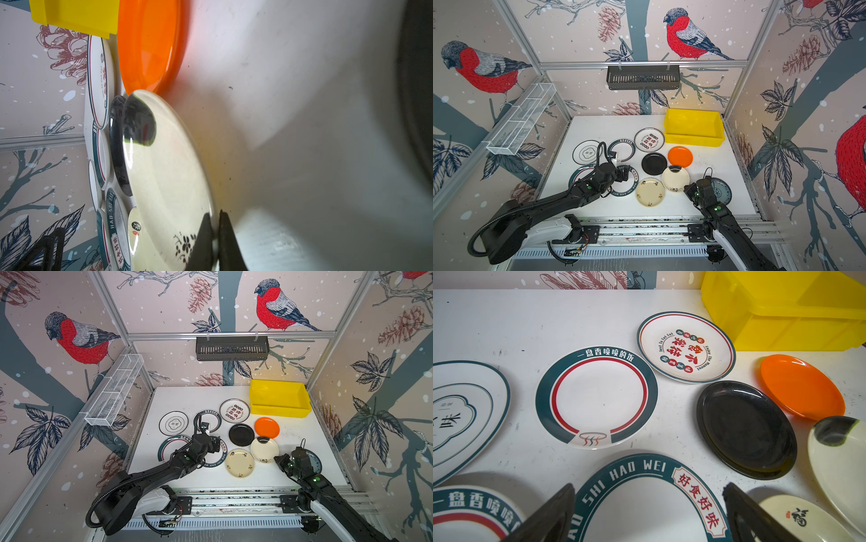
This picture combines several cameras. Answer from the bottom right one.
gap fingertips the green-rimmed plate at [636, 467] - 9.8cm.
